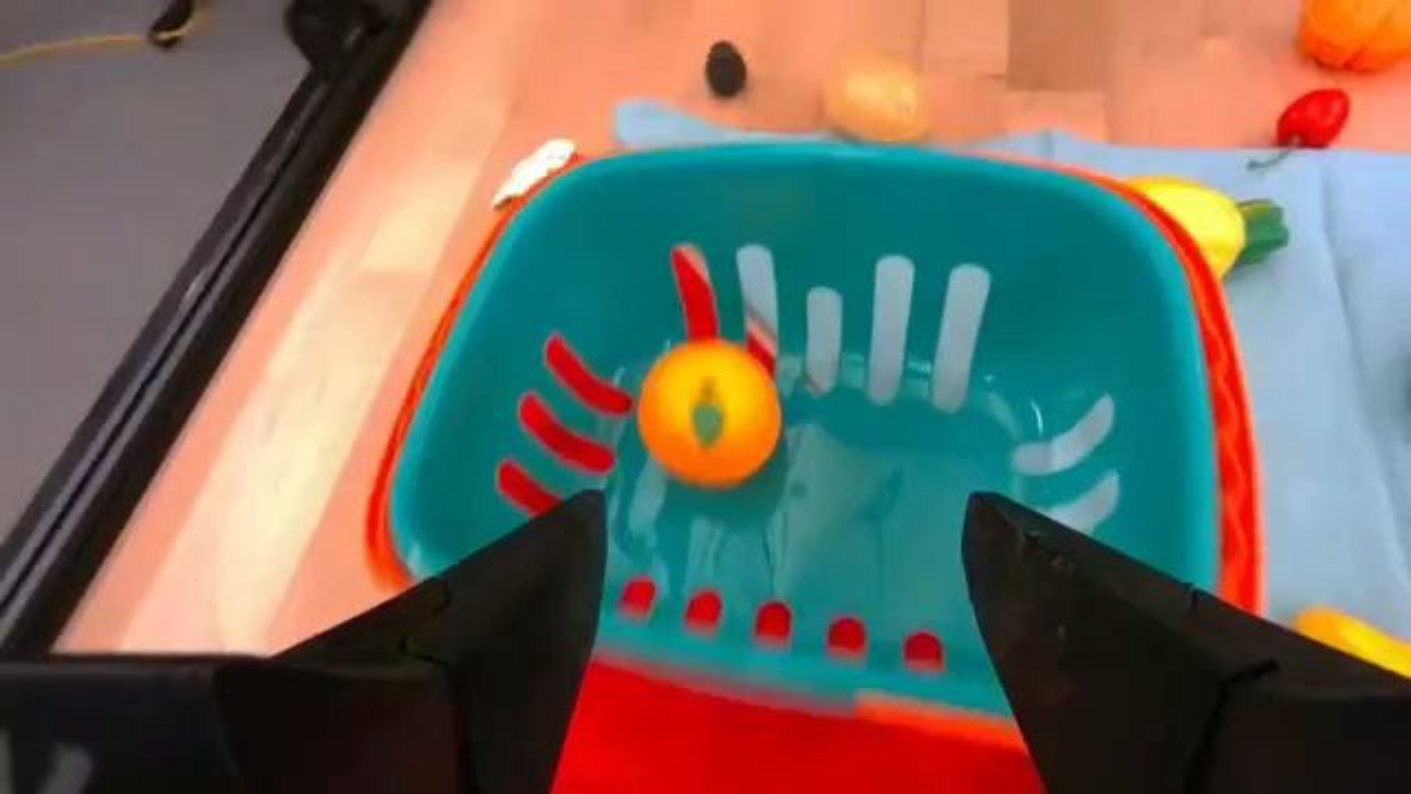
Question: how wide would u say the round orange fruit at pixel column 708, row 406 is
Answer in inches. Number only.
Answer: 2.1

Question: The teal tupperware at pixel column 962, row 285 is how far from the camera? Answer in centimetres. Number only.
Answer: 25.5

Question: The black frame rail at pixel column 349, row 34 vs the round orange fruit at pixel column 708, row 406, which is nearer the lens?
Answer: round orange fruit

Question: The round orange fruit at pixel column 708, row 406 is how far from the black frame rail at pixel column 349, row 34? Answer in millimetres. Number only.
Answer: 406

